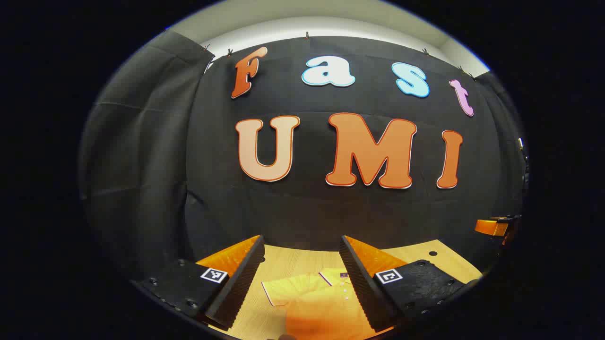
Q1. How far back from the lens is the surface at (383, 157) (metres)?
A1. 0.51

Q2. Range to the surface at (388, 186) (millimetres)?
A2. 524

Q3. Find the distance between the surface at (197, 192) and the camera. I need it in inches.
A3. 25

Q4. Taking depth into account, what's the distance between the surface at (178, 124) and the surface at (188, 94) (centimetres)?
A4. 21

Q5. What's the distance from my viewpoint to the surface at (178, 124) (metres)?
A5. 0.55

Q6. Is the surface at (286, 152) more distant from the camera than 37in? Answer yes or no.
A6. No

